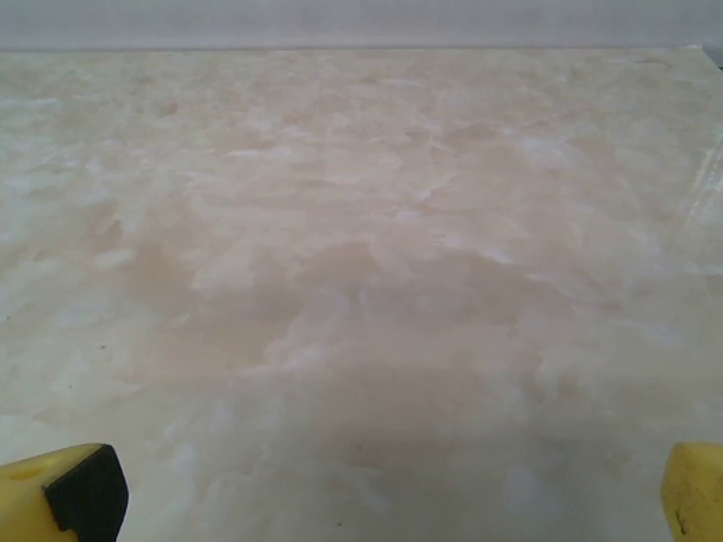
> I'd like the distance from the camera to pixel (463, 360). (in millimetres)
Depth: 211mm.
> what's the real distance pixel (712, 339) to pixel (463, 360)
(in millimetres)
About 101mm apart.
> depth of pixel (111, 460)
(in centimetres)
Around 9.4cm.
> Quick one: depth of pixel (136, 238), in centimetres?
26.7cm from the camera.
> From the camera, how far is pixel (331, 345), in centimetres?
Roughly 21.9cm.
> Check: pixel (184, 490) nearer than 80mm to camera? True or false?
False
